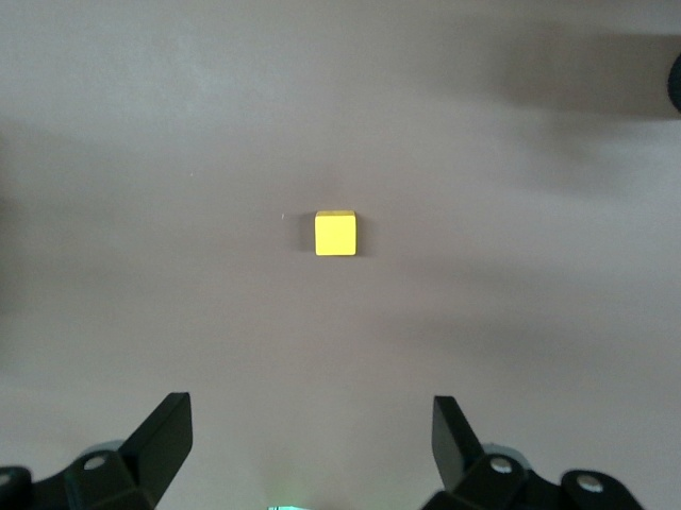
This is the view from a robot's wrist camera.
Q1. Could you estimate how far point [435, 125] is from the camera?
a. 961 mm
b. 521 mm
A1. b

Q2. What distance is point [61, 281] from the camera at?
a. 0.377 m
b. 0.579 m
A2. b

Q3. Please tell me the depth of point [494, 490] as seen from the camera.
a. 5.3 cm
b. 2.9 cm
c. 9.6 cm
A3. c

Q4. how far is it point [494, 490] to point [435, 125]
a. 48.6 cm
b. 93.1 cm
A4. a

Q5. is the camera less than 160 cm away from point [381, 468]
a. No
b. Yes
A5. b

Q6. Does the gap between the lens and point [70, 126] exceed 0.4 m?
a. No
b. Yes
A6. b

